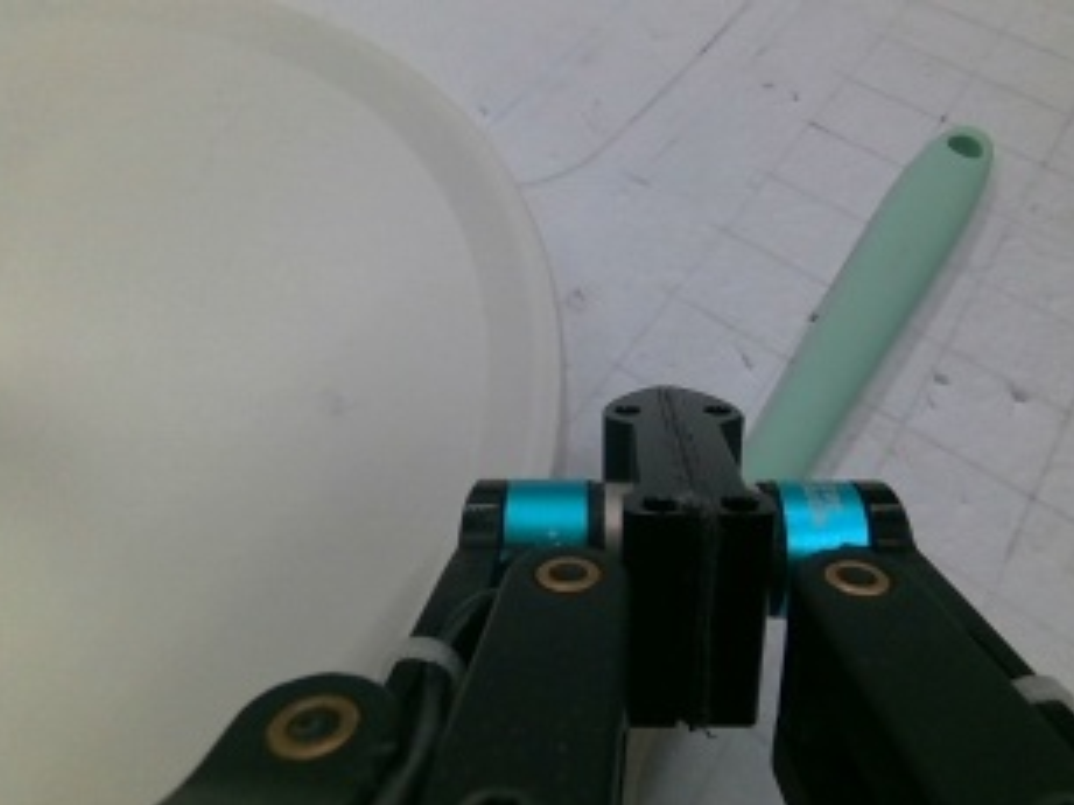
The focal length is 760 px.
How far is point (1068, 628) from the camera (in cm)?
11.5
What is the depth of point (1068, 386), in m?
0.137
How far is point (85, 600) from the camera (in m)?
0.103
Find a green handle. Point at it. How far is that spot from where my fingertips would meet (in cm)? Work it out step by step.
Where the fingertips would meet: at (661, 461), depth ≈ 11.2 cm
Green handle: at (921, 215), depth ≈ 14.9 cm
Forward = object depth − fingertip depth = 14.9 − 11.2 = 3.7 cm
Right of the fingertips ≈ 5.5 cm
Down from the fingertips ≈ -4.6 cm
Distance = √(forward² + right² + down²) = √(3.7² + 5.5² + (-4.6)²) = 8.1 cm
